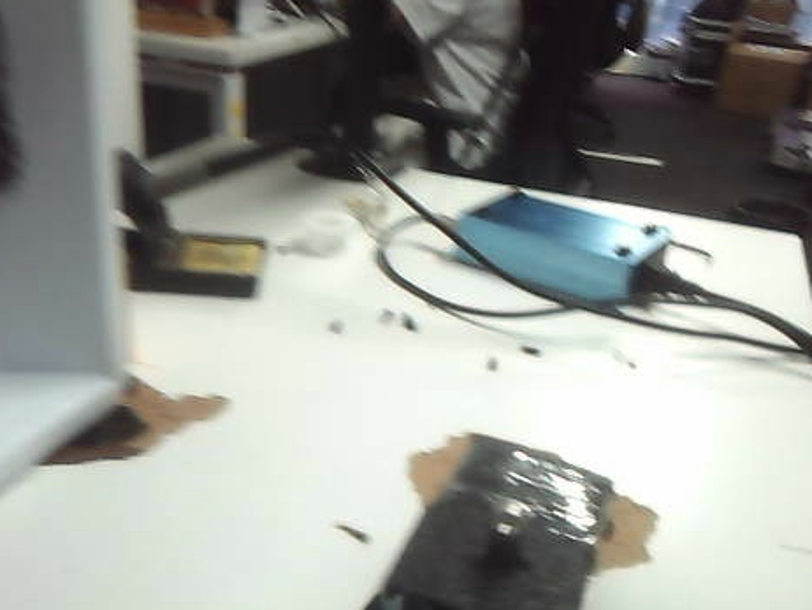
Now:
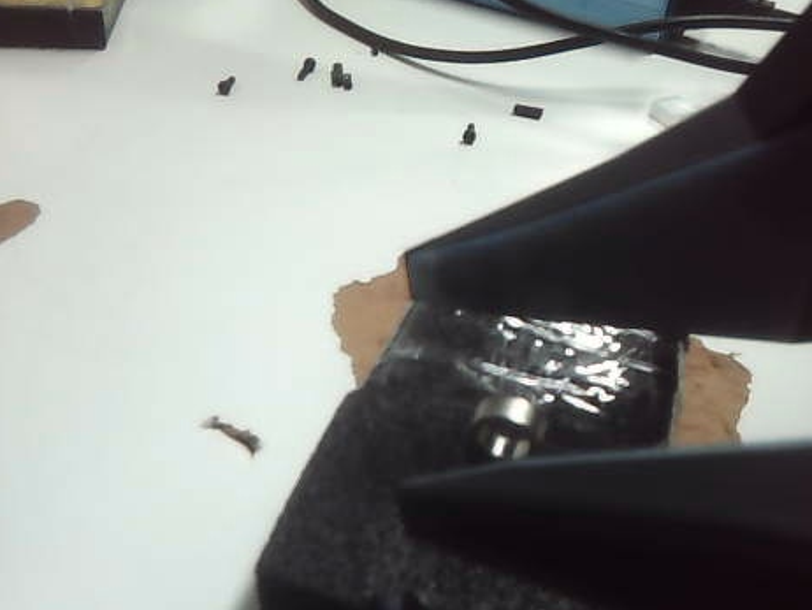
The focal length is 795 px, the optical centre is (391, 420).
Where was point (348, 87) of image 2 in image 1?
[414, 329]
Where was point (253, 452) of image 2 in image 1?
[364, 542]
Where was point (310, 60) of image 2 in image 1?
[388, 311]
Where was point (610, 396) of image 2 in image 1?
[566, 516]
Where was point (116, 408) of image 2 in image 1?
[284, 514]
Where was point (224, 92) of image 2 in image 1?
[334, 330]
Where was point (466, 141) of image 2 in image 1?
[490, 368]
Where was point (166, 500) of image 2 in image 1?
[315, 564]
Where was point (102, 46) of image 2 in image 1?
[256, 297]
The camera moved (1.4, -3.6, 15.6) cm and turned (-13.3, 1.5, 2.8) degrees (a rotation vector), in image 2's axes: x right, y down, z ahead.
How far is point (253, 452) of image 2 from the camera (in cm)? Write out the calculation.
In image 1: (364, 542)
Lens distortion: small
With the camera's turn undone = (364, 542) rotated by (13.3, -1.5, -2.8) degrees = (345, 358)
Parallax in y = 358 − 452 = -94 px
Pixels from centre = 358 − 420 = -62 px
Depth = (focal length × move down − pixels from centre × move ahead) / parallax = (795 × (-3.6) − (-62) × 15.6) / (-94) = (-2862 − (-967.2)) / (-94) = -1894.8 / (-94) = 20.2 cm
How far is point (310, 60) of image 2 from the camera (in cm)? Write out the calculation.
In image 1: (388, 311)
Lens distortion: small
With the camera's turn undone = (388, 311) rotated by (13.3, -1.5, -2.8) degrees = (356, 114)
Parallax in y = 114 − 60 = 54 px
Pixels from centre = 114 − 420 = -306 px
Depth = (focal length × move down − pixels from centre × move ahead) / parallax = (795 × (-3.6) − (-306) × 15.6) / 54 = (-2862 − (-4773.6)) / 54 = 1911.6 / 54 = 35.4 cm
